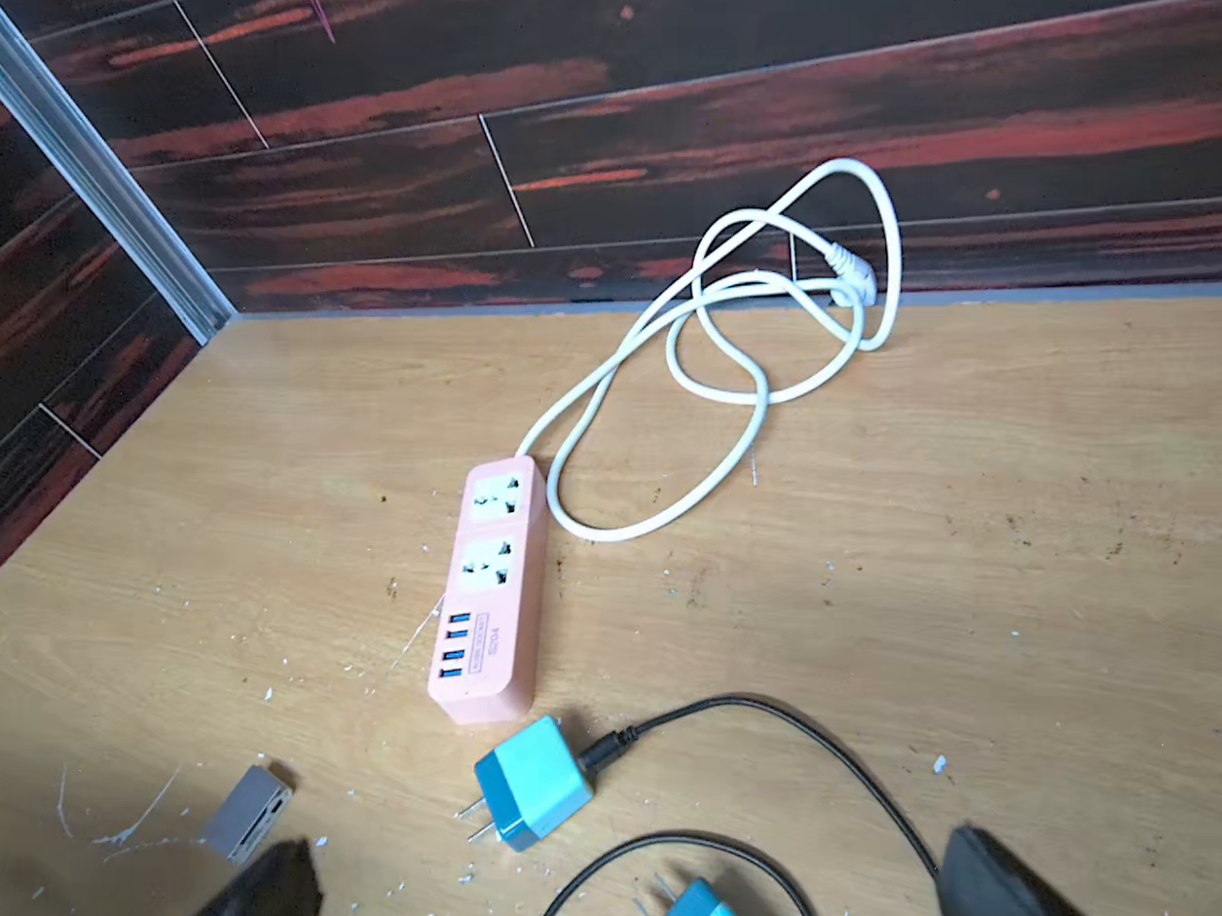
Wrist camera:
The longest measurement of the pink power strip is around 159mm.
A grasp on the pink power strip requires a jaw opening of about 55mm.
